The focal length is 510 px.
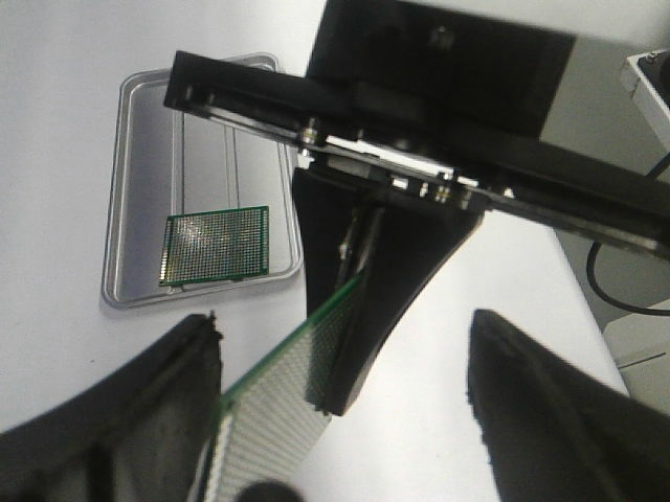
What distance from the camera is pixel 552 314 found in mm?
341

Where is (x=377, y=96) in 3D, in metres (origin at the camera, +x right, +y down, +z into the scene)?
(0.010, -0.031, 0.123)

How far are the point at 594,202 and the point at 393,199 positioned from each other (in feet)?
0.167

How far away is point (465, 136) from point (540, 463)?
0.237 ft

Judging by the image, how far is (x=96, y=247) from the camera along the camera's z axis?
15.64 inches

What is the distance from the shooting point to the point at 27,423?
2.93 inches

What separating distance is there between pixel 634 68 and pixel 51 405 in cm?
53.6

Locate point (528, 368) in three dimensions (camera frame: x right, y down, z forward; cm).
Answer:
(3.4, 2.5, 9.2)

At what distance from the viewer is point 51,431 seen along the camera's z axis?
7.2 centimetres

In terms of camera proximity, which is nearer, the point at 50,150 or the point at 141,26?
the point at 50,150

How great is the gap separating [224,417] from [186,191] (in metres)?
0.347

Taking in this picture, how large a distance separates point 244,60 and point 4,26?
0.918ft

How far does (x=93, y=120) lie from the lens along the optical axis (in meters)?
0.467

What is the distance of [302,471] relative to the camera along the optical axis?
305mm

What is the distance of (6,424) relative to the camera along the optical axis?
33.5 centimetres

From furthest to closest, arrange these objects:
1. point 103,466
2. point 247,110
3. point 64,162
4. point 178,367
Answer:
1. point 64,162
2. point 247,110
3. point 178,367
4. point 103,466

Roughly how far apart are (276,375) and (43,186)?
40.5cm

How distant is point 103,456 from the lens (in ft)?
0.234

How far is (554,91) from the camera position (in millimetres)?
126

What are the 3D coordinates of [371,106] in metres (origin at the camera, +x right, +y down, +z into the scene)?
(0.008, -0.029, 0.124)

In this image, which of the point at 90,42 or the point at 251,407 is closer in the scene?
the point at 251,407

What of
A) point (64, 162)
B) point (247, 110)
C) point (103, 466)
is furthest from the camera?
point (64, 162)

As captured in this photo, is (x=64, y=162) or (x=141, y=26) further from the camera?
(x=141, y=26)
